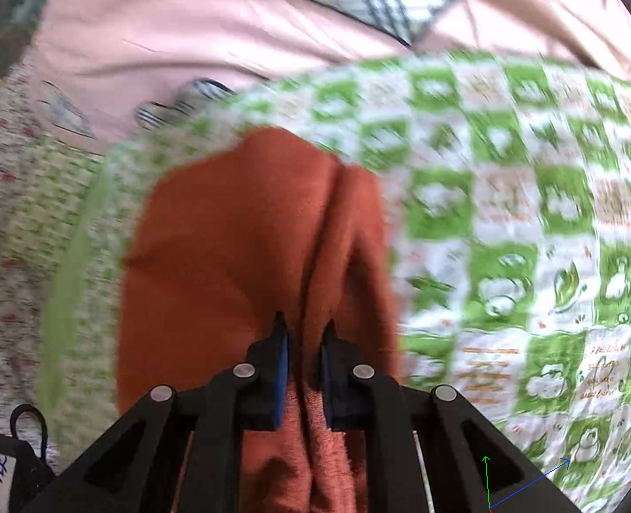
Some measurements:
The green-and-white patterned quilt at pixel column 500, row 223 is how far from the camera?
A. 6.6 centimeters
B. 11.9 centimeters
B
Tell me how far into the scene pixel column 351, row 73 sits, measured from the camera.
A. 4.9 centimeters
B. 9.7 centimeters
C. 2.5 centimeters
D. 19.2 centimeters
D
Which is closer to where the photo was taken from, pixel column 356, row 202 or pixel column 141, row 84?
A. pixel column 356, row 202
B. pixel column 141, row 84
A
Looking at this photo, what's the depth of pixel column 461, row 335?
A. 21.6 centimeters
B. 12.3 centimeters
B
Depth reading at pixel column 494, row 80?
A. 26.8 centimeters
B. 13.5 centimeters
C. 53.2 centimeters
B
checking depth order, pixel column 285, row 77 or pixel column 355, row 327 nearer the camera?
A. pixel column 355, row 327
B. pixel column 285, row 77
A
